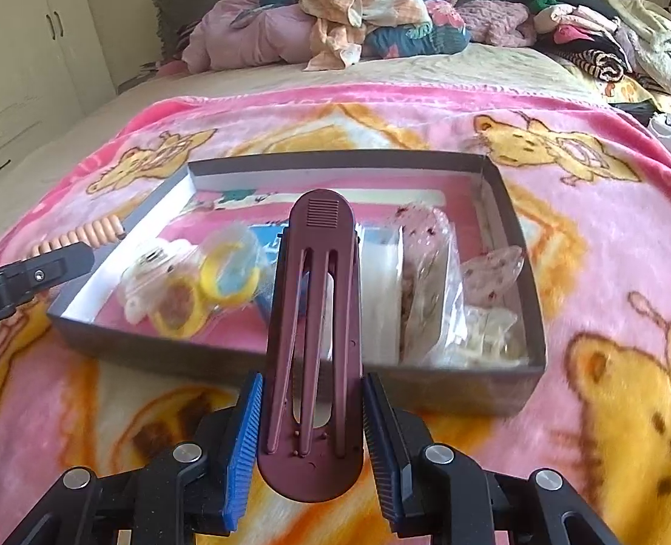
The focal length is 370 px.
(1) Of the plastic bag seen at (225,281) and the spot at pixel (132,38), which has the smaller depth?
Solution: The plastic bag seen at (225,281) is closer.
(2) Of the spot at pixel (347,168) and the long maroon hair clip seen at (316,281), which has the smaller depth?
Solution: The long maroon hair clip seen at (316,281) is closer.
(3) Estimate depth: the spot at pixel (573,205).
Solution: 28.8 centimeters.
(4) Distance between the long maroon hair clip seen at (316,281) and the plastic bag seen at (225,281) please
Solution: About 9.6 centimeters apart.
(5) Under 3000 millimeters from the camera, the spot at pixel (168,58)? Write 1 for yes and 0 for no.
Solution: 1
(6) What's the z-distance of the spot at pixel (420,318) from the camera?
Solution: Somewhere near 16.6 centimeters.
